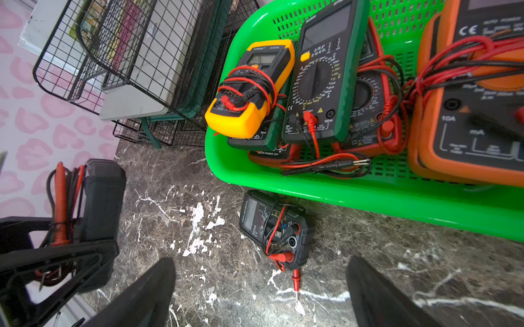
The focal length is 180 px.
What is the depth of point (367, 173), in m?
0.190
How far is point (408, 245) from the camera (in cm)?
21.0
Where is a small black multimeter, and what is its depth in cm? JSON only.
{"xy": [333, 31], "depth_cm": 21.7}
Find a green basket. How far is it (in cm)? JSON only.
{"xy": [402, 15], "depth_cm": 23.5}
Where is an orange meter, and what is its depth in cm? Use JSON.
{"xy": [463, 150], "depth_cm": 13.5}
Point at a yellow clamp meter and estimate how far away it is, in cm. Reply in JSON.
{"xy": [244, 101], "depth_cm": 19.7}
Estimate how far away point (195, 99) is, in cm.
30.8
